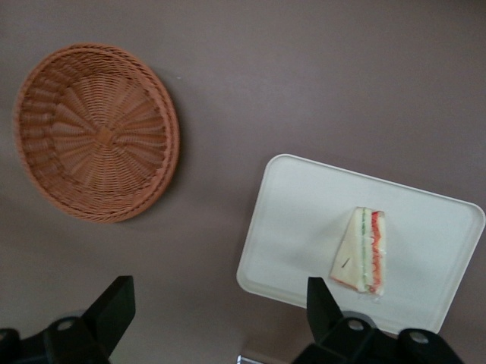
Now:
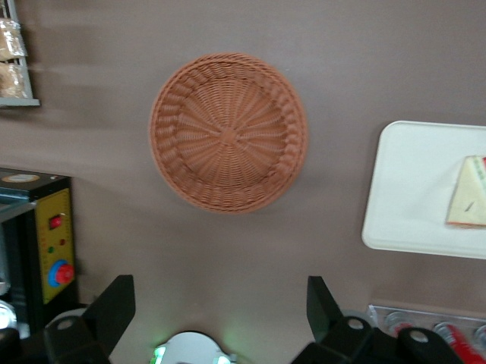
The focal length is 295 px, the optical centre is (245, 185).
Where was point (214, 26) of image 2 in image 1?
[109, 18]
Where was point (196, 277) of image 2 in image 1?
[55, 287]
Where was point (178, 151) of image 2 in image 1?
[51, 143]
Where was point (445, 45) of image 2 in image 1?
[341, 84]
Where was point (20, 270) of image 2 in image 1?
out of view
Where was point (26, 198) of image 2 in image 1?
out of view
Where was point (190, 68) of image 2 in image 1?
[64, 53]
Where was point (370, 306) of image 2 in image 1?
[239, 358]
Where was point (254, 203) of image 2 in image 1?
[115, 214]
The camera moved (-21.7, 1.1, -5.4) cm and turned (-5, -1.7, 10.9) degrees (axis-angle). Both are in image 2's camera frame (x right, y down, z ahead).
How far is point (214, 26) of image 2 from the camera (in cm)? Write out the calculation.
In image 1: (109, 18)
Lens distortion: small
Without the rotation = (109, 18) rotated by (5, 1.7, -10.9) degrees = (80, 15)
Shift in x = 80 - 214 = -134 px
Pixels from centre = 80 - 245 = -165 px
Depth = (focal length * move right - pixels from centre * move ahead) / shift = (295 * (-21.7) - (-165) * (-5.4)) / (-134) = (-6401.5 - 891) / (-134) = -7292.5 / (-134) = 54.4 cm
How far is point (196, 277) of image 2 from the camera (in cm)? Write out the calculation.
In image 1: (55, 287)
Lens distortion: small
Without the rotation = (55, 287) rotated by (5, 1.7, -10.9) degrees = (92, 289)
Shift in x = 92 - 196 = -104 px
Pixels from centre = 92 - 245 = -153 px
Depth = (focal length * move right - pixels from centre * move ahead) / shift = (295 * (-21.7) - (-153) * (-5.4)) / (-104) = (-6401.5 - 826.2) / (-104) = -7227.7 / (-104) = 69.5 cm
